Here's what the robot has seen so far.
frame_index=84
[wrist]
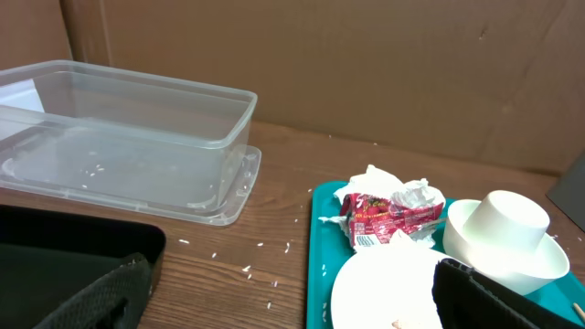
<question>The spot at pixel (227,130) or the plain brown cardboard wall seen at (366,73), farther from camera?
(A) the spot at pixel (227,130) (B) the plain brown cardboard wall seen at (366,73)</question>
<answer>B</answer>
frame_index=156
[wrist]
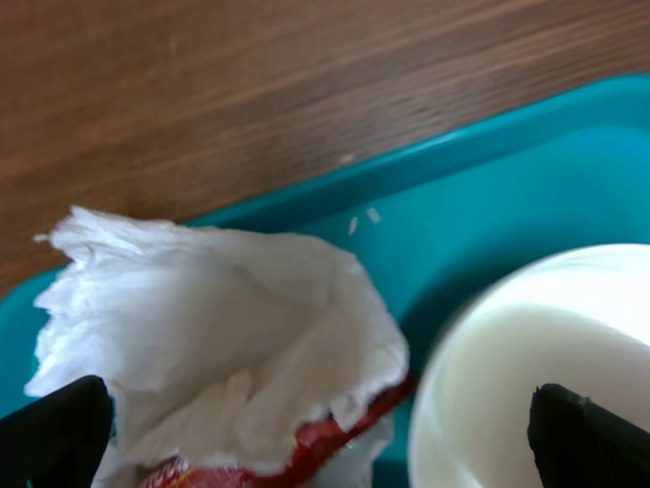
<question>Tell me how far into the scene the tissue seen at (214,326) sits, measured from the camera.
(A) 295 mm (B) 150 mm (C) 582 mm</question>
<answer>B</answer>
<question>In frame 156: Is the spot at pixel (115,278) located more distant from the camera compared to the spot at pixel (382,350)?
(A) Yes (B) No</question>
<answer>A</answer>
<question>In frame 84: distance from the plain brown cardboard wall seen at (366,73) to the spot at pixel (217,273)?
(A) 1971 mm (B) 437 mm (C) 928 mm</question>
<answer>B</answer>
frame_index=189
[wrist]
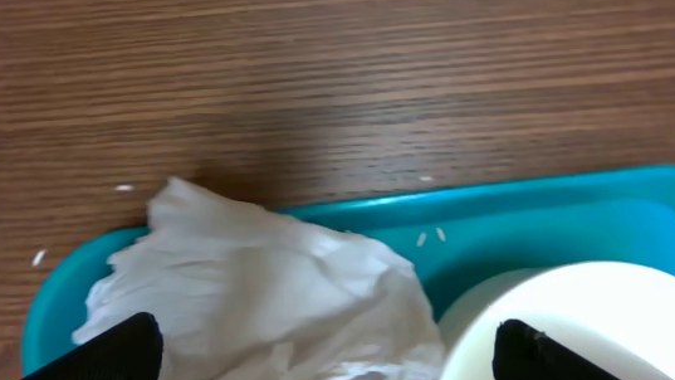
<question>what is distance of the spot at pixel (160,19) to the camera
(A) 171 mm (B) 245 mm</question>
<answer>A</answer>
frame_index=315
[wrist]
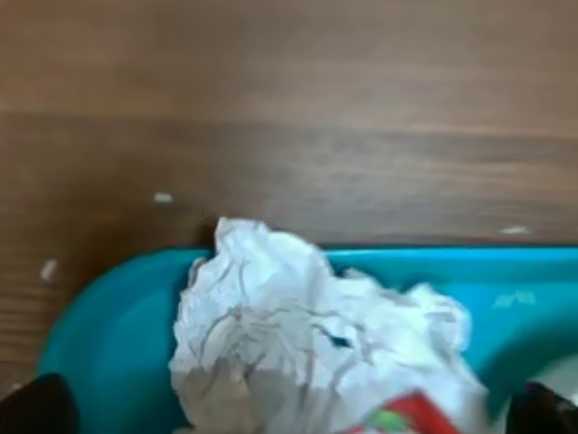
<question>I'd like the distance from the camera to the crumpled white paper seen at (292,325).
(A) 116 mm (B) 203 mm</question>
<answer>B</answer>
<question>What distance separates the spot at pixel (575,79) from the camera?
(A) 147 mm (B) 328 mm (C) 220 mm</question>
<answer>C</answer>
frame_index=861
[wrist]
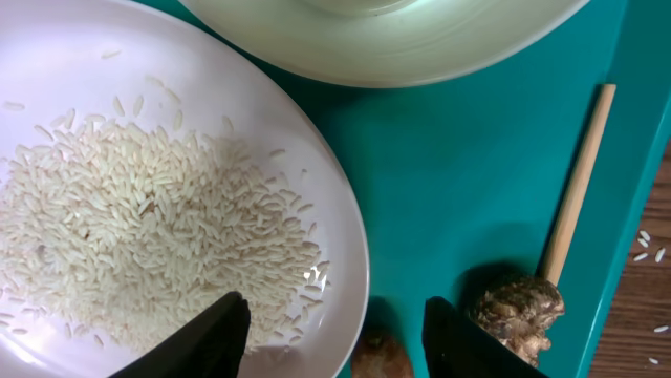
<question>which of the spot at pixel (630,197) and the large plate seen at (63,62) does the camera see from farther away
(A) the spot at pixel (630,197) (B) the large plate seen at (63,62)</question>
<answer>A</answer>
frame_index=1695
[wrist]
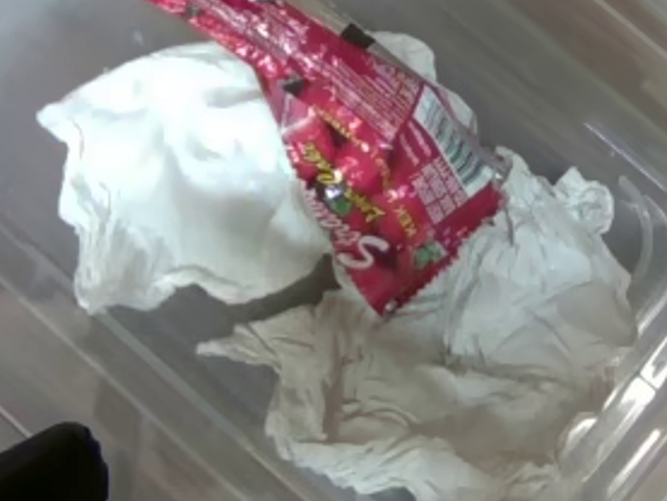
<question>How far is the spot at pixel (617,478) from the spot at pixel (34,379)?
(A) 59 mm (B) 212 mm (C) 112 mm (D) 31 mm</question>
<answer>B</answer>
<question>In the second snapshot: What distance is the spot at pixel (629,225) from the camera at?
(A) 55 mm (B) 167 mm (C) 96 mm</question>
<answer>B</answer>
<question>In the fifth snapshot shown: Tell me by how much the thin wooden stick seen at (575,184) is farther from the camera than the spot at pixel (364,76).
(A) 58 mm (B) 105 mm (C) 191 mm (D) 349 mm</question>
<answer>A</answer>
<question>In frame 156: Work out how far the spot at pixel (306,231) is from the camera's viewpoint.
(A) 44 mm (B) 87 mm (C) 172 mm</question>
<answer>C</answer>
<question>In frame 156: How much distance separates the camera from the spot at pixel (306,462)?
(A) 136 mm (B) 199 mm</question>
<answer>A</answer>
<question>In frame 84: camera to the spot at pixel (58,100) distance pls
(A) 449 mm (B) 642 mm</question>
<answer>A</answer>
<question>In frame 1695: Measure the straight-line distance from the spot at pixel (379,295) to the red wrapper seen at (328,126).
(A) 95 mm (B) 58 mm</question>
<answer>B</answer>
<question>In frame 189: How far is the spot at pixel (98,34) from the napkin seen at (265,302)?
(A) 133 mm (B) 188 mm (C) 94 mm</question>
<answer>A</answer>
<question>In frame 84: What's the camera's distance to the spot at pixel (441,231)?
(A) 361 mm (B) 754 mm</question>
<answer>A</answer>
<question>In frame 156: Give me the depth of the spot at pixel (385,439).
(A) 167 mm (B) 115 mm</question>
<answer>A</answer>
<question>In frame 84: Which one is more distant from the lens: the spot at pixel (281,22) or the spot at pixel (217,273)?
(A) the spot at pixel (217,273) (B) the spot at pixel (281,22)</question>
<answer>B</answer>
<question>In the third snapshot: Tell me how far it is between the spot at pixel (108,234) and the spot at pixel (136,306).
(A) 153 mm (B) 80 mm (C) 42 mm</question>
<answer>C</answer>
